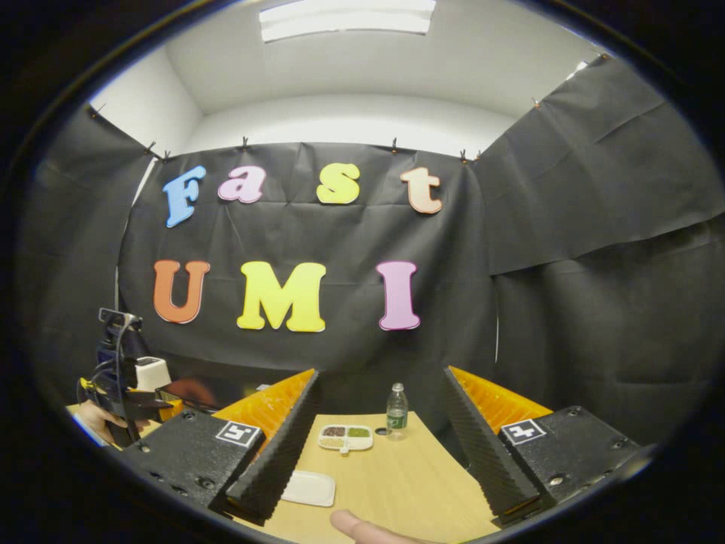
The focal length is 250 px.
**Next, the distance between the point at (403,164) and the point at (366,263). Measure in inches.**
27 inches

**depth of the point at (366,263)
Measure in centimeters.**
101 centimeters

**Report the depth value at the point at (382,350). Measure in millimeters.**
907 millimeters

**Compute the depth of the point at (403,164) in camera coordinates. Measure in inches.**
47 inches

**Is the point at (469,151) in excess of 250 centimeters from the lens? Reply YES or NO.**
NO

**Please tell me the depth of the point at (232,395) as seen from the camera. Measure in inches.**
30 inches

